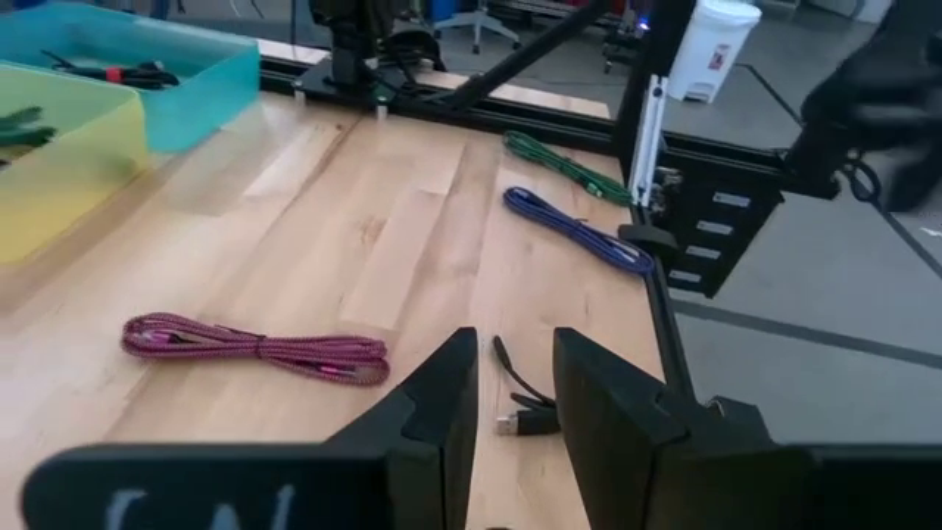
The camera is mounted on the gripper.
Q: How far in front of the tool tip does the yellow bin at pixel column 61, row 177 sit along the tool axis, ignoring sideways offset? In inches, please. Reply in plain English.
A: 10.4 inches along the approach axis.
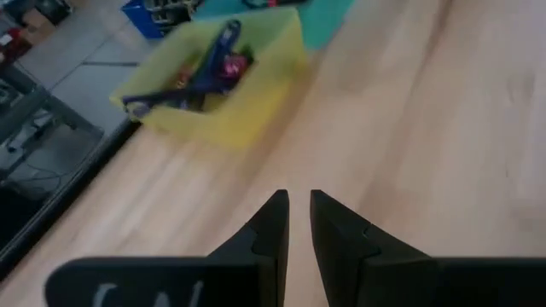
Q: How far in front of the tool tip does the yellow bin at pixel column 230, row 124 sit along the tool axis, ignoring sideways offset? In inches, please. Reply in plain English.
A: 7.4 inches along the approach axis.
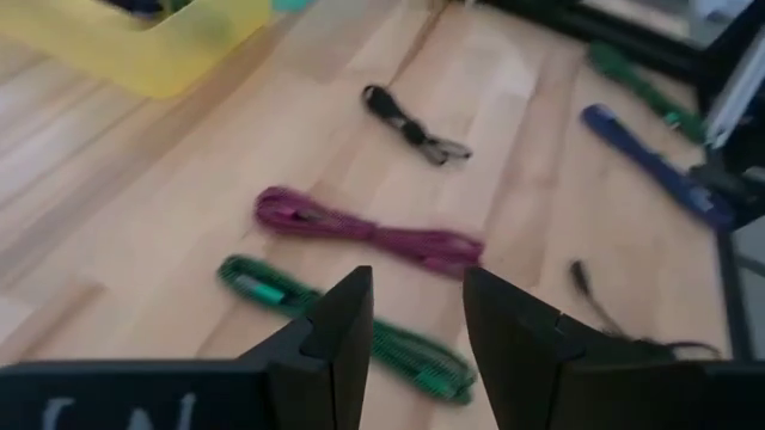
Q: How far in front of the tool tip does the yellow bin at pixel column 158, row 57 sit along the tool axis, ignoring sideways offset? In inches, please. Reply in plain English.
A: 8.3 inches along the approach axis.
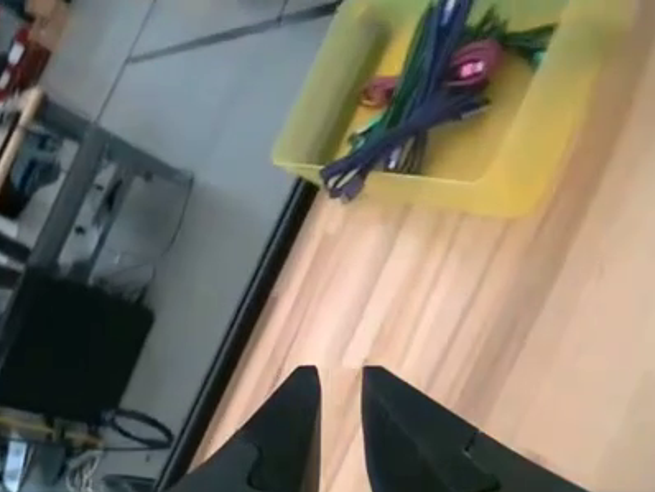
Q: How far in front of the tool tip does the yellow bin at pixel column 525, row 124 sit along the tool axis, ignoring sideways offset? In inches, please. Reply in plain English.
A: 9.5 inches along the approach axis.
